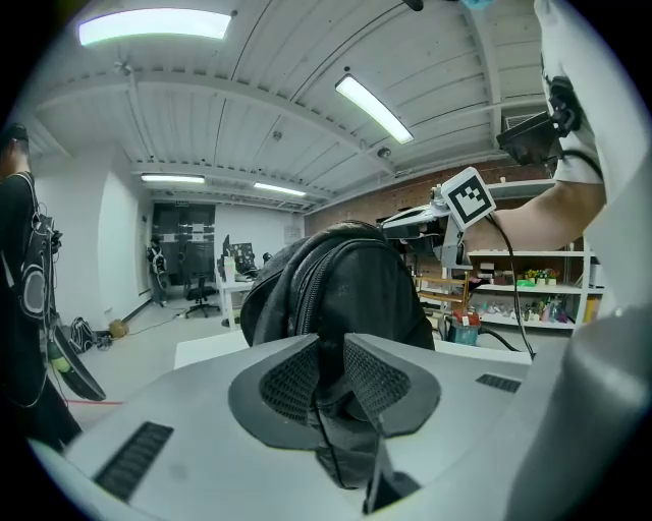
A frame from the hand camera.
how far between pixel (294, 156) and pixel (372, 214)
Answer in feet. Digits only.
7.0
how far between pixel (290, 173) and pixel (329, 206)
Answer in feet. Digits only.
5.1
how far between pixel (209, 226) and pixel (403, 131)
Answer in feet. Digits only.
15.5
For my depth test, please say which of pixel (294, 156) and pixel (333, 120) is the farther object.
pixel (294, 156)
